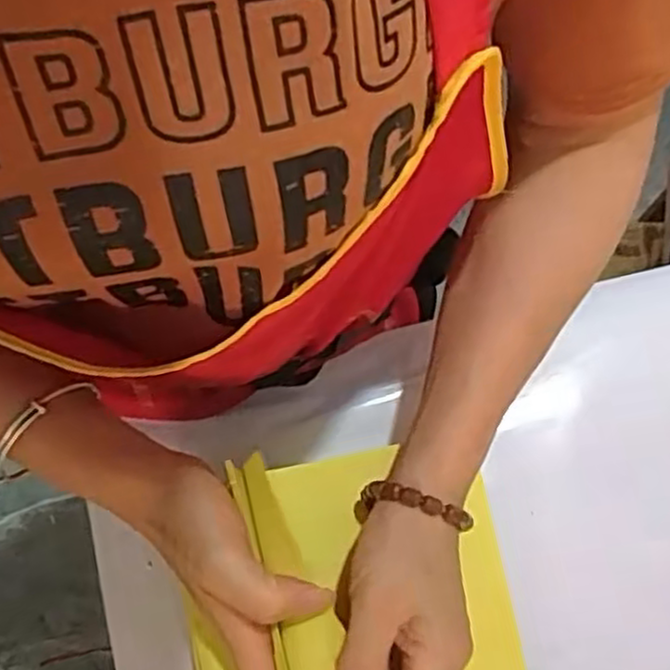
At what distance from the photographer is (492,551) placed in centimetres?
36.5

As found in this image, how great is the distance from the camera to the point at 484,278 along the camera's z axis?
1.118 ft

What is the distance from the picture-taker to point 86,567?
127.1 centimetres

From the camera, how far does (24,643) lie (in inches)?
47.76

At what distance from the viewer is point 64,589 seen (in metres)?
1.250

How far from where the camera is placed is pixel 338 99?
0.192 meters

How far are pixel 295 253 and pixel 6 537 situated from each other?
127.0 cm

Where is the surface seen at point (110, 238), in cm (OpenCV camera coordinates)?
(-6.1, -2.5, 20.2)

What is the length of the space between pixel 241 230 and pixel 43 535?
4.079 feet

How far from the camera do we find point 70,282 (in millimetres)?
216

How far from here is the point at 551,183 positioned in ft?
1.089

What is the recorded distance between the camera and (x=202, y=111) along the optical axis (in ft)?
0.615

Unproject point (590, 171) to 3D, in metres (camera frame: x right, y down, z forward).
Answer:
(0.113, -0.070, 0.333)

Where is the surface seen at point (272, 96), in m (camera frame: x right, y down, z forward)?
(-0.015, -0.057, 0.186)

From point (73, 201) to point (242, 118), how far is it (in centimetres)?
4.9
